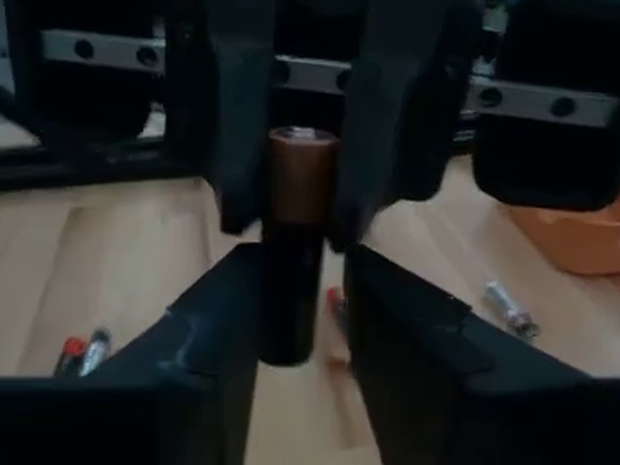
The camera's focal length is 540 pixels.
Q: Does a forward move of 0.6 metres leave the gripper's fingertips short of the orange bin at [614, 239]? (yes/no)
A: No.
Q: If the orange bin at [614, 239] were slid to the black-and-copper battery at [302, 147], which way would it move in the image, down or up?
A: up
Q: Which sideways direction should the gripper take to stay clear of the orange bin at [614, 239]?
A: left
Q: If the black-and-copper battery were picked up and set down at the orange bin at [614, 239], which way would it have moved across the image: left or right?
A: right
Q: If a person carried the orange bin at [614, 239] to the black-and-copper battery, would they be moving it farther from the camera or closer to the camera?
A: closer
